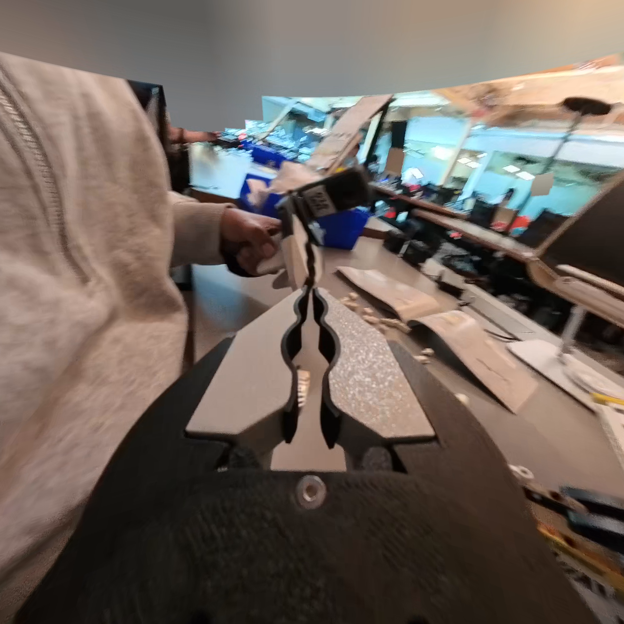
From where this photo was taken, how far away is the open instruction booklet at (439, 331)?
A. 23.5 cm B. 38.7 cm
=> B
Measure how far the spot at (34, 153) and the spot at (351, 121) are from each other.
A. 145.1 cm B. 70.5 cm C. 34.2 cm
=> A
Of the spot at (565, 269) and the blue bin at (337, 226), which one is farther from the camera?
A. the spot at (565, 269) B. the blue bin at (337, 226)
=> B
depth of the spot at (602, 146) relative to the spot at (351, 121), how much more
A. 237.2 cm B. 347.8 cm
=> B
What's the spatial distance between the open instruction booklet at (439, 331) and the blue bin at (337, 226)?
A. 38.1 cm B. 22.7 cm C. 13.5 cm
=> A
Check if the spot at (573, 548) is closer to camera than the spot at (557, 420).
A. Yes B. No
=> A
